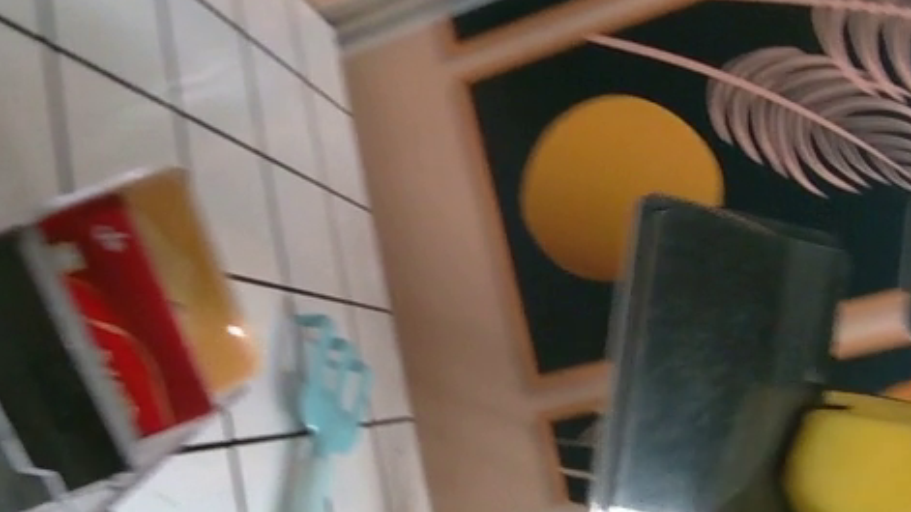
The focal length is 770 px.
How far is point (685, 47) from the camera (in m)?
0.721
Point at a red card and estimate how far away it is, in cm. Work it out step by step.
Pixel: (115, 288)
Endpoints: (78, 205), (179, 422)
Size in pixels = √((179 − 78)² + (422 − 205)²) = 239 px
Actual size ≈ 8.8 cm
Depth = focal length × actual size ÷ size in pixels = 770 × 8.8 ÷ 239 = 28.4 cm
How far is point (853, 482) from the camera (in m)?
0.128
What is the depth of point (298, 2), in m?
0.703
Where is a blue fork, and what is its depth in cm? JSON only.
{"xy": [333, 395], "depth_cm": 49.7}
